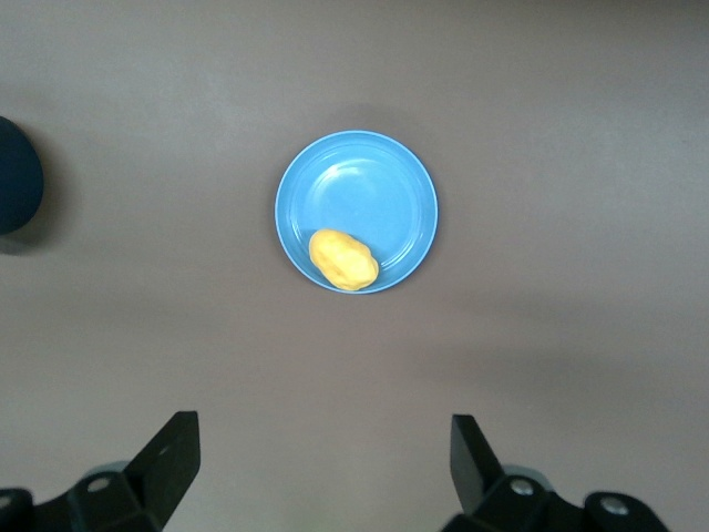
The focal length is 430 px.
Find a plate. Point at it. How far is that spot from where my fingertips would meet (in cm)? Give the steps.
Where the fingertips would meet: at (329, 423), depth ≈ 16.4 cm
Plate: at (377, 188), depth ≈ 53.3 cm
Ahead = object depth − fingertip depth = 53.3 − 16.4 = 36.9 cm
Right of the fingertips ≈ 3.5 cm
Down from the fingertips ≈ -15.7 cm
Total distance = √(ahead² + right² + down²) = √(36.9² + 3.5² + (-15.7)²) = 40.3 cm
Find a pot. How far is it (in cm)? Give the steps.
Position in the image: (17, 176)
Edges: (22, 130), (22, 227)
Size in the image = 227 − 130 = 97 px
Physical size ≈ 12.6 cm
Distance from the camera = focal length × physical size ÷ size in the image = 430 × 12.6 ÷ 97 = 55.9 cm
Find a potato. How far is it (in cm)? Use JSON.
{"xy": [341, 261], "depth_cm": 50.5}
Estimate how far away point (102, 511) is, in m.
0.097
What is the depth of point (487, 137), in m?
0.524
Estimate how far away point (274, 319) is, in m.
0.579
